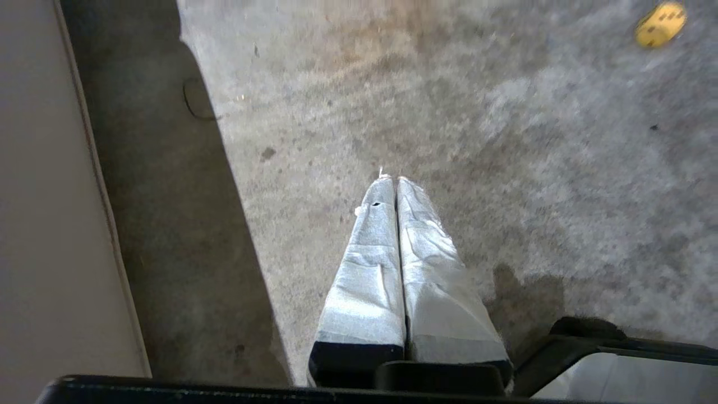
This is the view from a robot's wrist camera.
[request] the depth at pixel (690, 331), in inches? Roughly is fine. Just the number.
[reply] 23
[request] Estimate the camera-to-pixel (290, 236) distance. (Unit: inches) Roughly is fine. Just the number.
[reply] 24
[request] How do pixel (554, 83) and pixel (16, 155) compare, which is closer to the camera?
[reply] pixel (16, 155)
